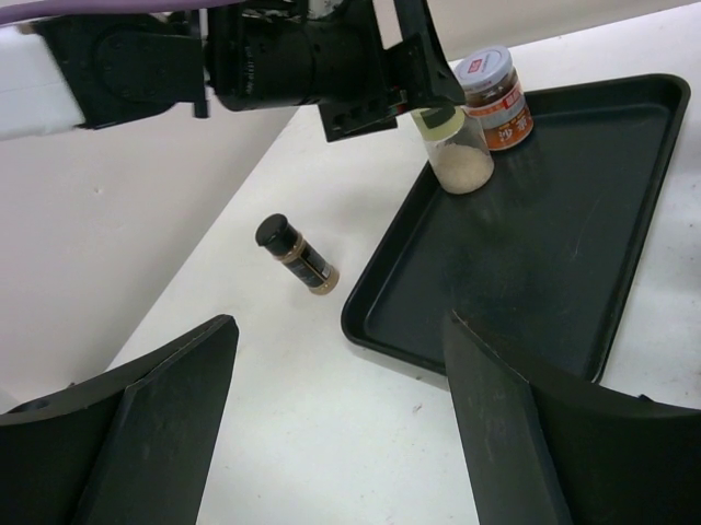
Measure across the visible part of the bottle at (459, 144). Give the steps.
Physical size ≈ 6.2 cm
Edges: (428, 157), (483, 135)
Size in pixels = √((483 − 428)² + (157 − 135)²) = 59 px
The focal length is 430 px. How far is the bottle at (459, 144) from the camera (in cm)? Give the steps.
Depth = focal length × physical size / size in pixels = 430 × 6.2 / 59 = 45.2 cm
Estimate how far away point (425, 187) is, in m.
0.500
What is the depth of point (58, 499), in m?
0.063
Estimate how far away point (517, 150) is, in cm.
47.4
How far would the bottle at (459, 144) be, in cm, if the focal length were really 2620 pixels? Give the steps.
Depth = focal length × physical size / size in pixels = 2620 × 6.2 / 59 = 275.3 cm
